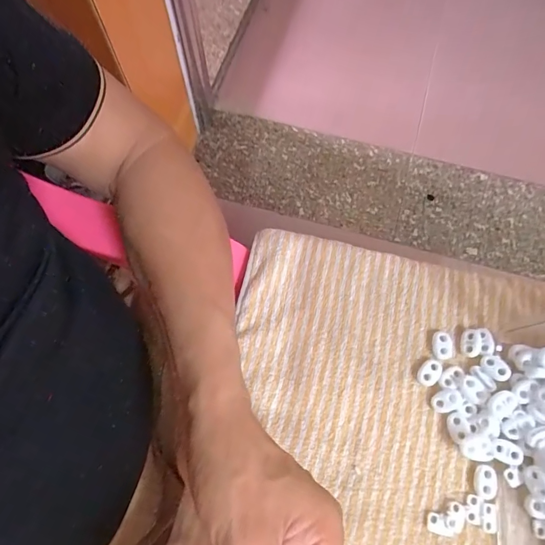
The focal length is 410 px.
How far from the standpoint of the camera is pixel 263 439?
0.749 feet

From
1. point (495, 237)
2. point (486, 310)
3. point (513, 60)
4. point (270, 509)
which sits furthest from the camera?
point (495, 237)

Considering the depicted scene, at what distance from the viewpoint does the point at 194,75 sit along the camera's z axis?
82.9 centimetres

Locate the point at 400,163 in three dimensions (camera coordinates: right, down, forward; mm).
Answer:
(318, -271, 1019)

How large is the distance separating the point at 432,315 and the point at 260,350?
0.147 meters

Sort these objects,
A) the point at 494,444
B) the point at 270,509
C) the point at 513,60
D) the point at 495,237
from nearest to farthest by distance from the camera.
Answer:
the point at 270,509 < the point at 494,444 < the point at 513,60 < the point at 495,237

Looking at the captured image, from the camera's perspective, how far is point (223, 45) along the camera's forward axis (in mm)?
1005

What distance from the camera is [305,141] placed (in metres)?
1.003

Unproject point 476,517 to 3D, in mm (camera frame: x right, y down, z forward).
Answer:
(145, 174, 290)

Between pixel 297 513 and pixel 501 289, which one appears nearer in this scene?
pixel 297 513

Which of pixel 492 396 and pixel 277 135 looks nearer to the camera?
pixel 492 396

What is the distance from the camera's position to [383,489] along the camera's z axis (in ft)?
0.978

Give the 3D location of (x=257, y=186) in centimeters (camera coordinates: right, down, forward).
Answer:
(-3.5, -20.4, 97.5)

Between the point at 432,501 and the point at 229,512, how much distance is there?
0.175m

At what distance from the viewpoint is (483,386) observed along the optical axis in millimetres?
313

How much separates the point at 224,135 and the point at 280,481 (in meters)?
0.930

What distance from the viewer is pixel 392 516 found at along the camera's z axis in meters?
0.293

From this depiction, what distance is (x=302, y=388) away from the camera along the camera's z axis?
0.322 meters

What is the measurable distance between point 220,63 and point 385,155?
0.481 meters

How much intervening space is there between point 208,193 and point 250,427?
0.176 m

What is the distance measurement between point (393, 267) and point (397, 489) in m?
0.174

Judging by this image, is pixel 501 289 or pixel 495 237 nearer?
pixel 501 289

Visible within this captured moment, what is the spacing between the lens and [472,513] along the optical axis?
29.1 centimetres
